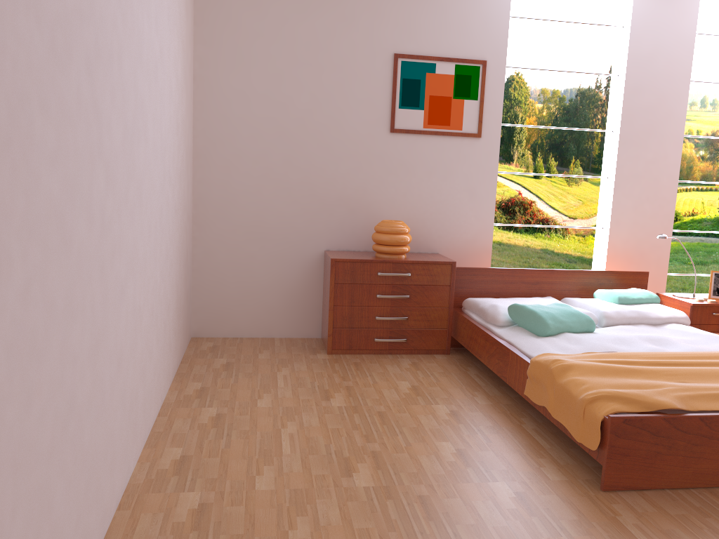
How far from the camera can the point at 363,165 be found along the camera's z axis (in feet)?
13.9

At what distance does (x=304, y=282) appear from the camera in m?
4.30

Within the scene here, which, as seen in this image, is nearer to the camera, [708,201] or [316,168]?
[316,168]

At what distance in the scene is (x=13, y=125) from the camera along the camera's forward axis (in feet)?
3.76

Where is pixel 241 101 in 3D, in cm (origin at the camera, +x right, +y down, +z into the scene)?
(-77, -110, 405)

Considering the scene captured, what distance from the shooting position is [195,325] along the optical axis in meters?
4.23

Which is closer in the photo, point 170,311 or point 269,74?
point 170,311

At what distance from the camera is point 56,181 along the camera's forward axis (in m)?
1.39

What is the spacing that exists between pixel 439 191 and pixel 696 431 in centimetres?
240

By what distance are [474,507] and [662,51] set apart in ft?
12.2

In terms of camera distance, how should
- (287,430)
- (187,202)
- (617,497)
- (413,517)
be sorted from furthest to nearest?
(187,202)
(287,430)
(617,497)
(413,517)

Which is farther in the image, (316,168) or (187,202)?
(316,168)

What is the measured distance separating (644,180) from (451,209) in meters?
1.47

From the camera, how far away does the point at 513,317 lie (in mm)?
3584

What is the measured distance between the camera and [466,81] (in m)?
4.25

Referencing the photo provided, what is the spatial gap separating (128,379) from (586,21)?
5.99 m

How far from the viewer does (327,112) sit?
415cm

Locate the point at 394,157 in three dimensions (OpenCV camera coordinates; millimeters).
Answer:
(243, -766, 4261)

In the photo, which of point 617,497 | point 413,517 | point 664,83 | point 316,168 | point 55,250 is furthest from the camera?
point 664,83

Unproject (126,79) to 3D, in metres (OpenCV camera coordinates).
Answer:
(-0.78, -0.63, 2.07)

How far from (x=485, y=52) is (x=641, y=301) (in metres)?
1.95

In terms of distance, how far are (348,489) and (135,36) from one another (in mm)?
1788

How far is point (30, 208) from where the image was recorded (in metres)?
1.24
